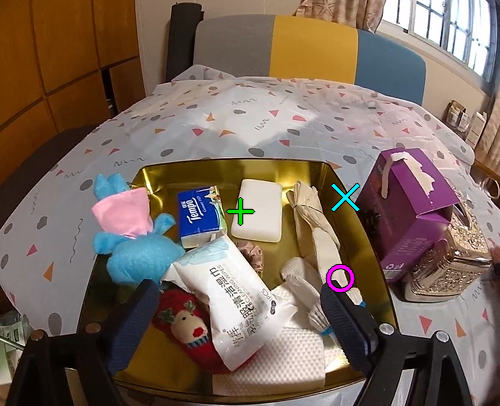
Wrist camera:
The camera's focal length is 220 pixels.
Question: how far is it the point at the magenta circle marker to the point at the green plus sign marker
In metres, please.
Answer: About 0.141 m

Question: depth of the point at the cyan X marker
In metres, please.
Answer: About 0.263 m

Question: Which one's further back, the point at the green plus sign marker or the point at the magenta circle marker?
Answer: The point at the green plus sign marker

